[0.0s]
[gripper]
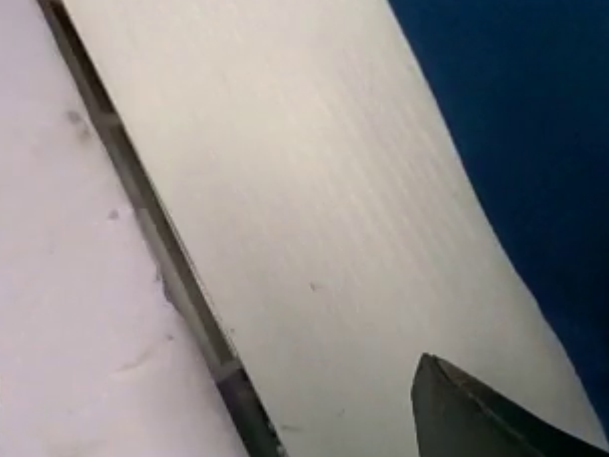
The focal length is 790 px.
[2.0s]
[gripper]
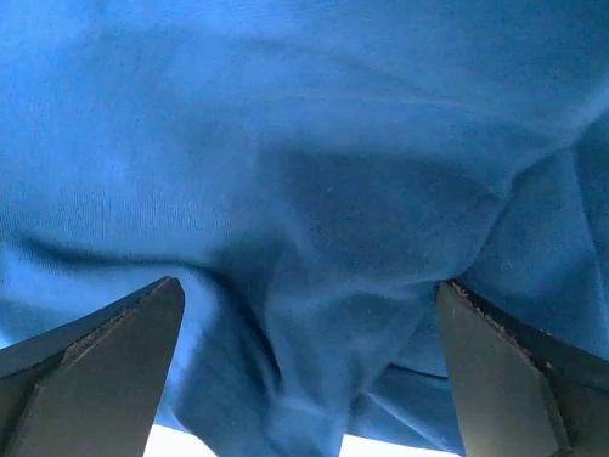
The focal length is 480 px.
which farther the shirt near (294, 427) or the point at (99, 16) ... the shirt near (294, 427)
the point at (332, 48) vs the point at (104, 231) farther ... the point at (104, 231)
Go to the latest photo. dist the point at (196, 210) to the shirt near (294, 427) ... 0.09 m
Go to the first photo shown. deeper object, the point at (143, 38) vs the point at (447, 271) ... the point at (143, 38)
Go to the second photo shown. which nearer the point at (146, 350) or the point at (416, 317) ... the point at (146, 350)
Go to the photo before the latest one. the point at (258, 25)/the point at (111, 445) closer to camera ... the point at (258, 25)
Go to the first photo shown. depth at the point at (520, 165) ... 0.20 m
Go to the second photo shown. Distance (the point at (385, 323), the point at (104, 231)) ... 0.09 m
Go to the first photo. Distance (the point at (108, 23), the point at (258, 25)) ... 0.06 m
